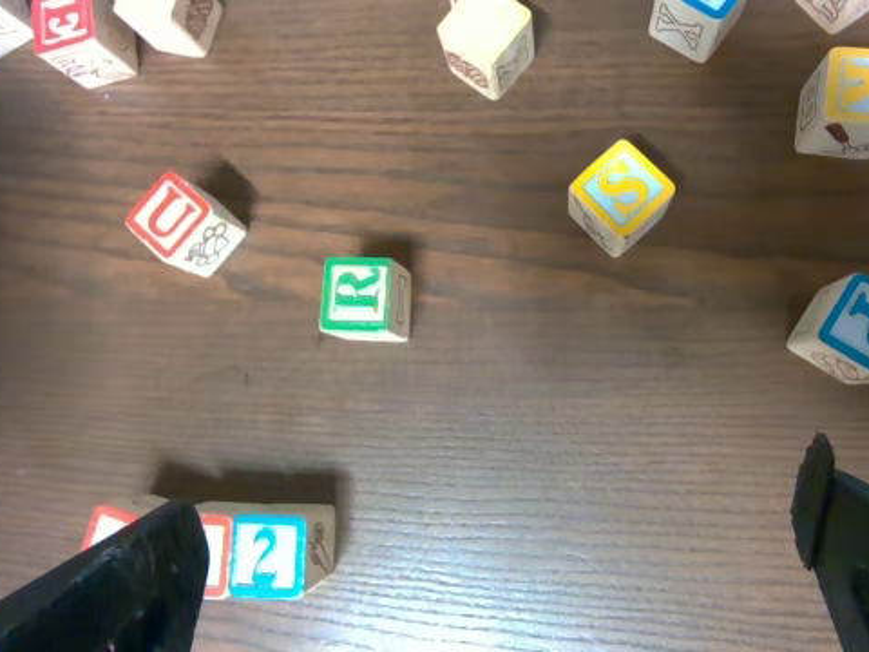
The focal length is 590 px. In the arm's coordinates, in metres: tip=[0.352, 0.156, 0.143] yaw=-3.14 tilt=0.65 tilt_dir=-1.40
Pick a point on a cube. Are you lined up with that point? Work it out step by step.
Cube: at (368, 287)
Where the gripper would land, going straight down: (536, 484)
Offset right in the picture ≈ -0.064 m
Offset up in the picture ≈ 0.076 m
Picture right, in the arm's axes = (cos(yaw), sin(yaw)) = (cos(-3.14), sin(-3.14)) = (-1.000, -0.002)
Picture up, in the arm's axes = (-sin(yaw), cos(yaw)) = (0.002, -1.000)
Move = offset right × picture right + offset up × picture up = -0.064 × (-1.000, -0.002) + 0.076 × (0.002, -1.000) = (0.064, -0.076) m
Target = tip + move = (0.352, 0.156) + (0.064, -0.076) = (0.416, 0.080) m
Length of the move = √(0.064² + (-0.076)²) = 0.099 m
Lined up (within 0.02 m)? 0.099 ≥ 0.02, so no
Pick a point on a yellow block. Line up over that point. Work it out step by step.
Yellow block: at (621, 187)
Where the gripper would land, going straight down: (536, 484)
Offset right in the picture ≈ 0.035 m
Offset up in the picture ≈ 0.113 m
Picture right, in the arm's axes = (cos(yaw), sin(yaw)) = (cos(-3.14), sin(-3.14)) = (-1.000, -0.002)
Picture up, in the arm's axes = (-sin(yaw), cos(yaw)) = (0.002, -1.000)
Move = offset right × picture right + offset up × picture up = 0.035 × (-1.000, -0.002) + 0.113 × (0.002, -1.000) = (-0.035, -0.113) m
Target = tip + move = (0.352, 0.156) + (-0.035, -0.113) = (0.317, 0.043) m
Length of the move = √((-0.035)² + (-0.113)²) = 0.118 m
Lined up before moving (within 0.02 m)? 0.118 ≥ 0.02, so no
